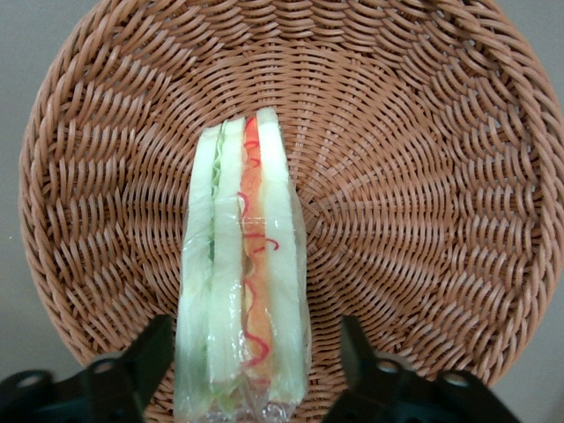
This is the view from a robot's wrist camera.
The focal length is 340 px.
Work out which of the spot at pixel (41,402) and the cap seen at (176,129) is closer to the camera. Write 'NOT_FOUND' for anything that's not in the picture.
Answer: NOT_FOUND
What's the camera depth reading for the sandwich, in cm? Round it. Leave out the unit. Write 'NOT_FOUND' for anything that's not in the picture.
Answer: 14
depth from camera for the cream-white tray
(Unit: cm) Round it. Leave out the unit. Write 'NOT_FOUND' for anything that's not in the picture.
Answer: NOT_FOUND
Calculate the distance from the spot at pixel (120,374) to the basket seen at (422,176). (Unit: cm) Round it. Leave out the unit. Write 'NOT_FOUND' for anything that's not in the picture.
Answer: 19
